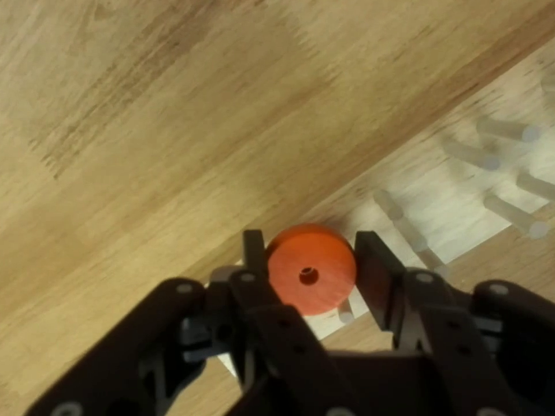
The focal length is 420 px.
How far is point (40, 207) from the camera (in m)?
0.217
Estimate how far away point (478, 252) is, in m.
0.190
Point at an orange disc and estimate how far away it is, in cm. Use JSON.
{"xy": [326, 264], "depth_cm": 15.9}
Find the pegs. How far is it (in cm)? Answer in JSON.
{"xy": [550, 194], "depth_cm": 14.9}
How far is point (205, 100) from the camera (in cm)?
19.1
